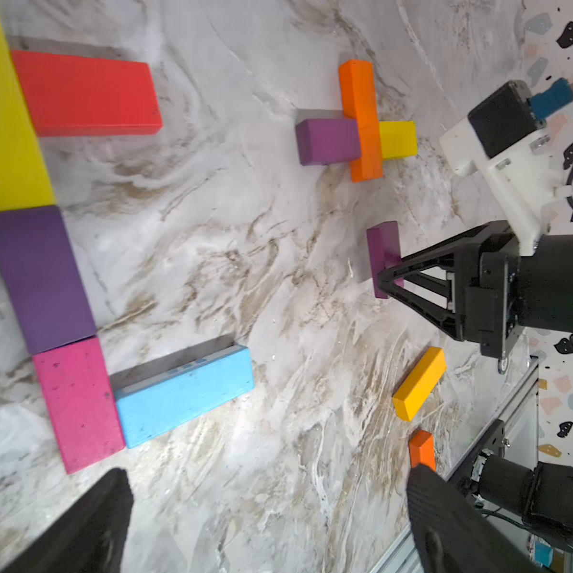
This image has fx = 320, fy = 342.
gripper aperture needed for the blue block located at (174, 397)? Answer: 3.1 cm
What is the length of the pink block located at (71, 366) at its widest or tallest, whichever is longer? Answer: 5.9 cm
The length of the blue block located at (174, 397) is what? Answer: 8.3 cm
